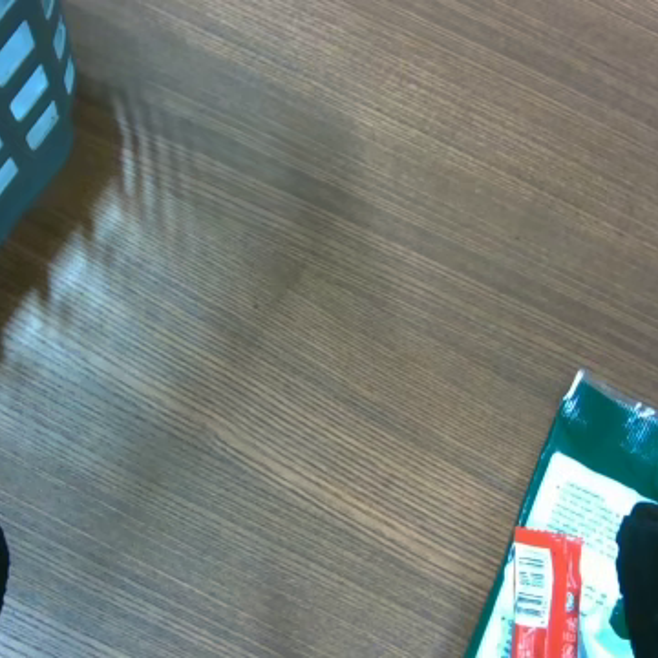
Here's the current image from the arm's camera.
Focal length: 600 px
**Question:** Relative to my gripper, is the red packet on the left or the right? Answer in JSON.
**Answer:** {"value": "right"}

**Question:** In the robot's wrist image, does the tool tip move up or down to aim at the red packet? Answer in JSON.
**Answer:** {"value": "down"}

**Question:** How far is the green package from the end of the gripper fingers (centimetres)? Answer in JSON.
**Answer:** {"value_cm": 25.2}

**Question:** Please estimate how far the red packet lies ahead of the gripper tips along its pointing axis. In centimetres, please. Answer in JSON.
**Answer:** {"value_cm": 12.5}

